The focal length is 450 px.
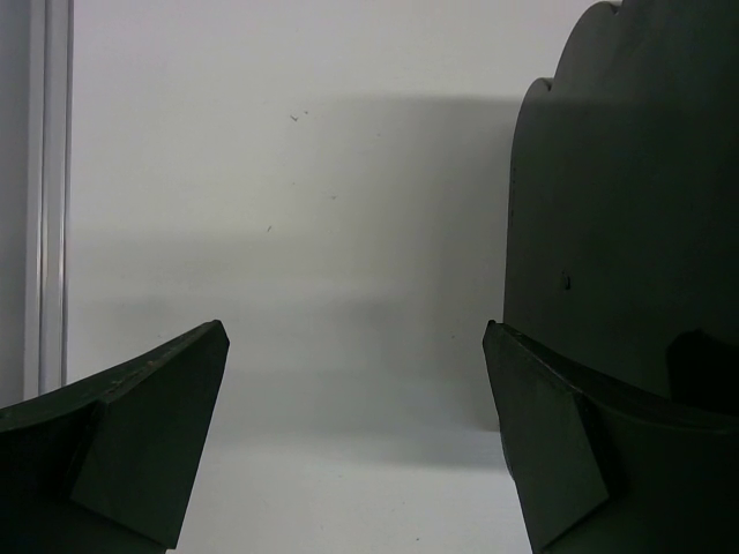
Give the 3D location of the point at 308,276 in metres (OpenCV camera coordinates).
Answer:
(-0.038, -0.001, 0.265)

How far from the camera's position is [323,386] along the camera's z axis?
0.866ft

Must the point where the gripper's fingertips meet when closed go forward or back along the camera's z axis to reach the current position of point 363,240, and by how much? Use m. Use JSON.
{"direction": "forward", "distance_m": 0.114}

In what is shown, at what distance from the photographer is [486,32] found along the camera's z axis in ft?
0.855

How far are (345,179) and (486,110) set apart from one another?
0.297 ft

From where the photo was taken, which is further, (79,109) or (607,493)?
(79,109)

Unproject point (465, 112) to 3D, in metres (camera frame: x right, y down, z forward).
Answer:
(0.053, -0.095, 0.261)

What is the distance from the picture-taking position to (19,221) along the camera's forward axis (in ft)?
0.952

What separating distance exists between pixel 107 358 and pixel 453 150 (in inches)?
9.42

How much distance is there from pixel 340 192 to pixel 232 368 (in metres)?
0.122

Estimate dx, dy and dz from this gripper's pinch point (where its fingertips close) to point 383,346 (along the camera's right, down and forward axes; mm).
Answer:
(13, 22, 113)

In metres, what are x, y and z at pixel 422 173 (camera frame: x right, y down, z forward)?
(0.028, -0.060, 0.262)

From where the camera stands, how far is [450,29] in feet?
0.858

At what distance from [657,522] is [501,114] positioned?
9.30 inches

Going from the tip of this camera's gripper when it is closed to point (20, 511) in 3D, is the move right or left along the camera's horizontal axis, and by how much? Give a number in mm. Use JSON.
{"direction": "left", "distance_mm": 44}

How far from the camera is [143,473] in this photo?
9.7cm

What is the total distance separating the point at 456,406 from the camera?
26.0cm

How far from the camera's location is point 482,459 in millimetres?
259

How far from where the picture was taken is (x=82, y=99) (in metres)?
0.271

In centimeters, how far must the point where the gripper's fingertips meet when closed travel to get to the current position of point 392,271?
11.7

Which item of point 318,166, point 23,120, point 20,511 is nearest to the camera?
point 20,511

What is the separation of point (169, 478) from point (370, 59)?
0.786 feet

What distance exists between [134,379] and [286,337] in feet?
0.556

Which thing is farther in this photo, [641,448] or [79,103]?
[79,103]

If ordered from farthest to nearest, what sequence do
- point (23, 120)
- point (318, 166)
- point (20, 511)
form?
1. point (23, 120)
2. point (318, 166)
3. point (20, 511)

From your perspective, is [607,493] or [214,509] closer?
[607,493]

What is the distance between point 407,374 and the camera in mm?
262
